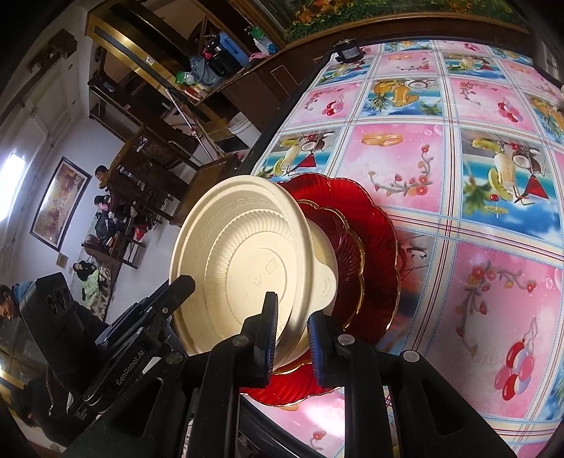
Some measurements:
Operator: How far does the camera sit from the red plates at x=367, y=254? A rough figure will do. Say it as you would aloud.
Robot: one hundred fifty-one millimetres
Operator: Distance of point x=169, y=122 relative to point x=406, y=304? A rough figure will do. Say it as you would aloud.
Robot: four thousand four hundred seventeen millimetres
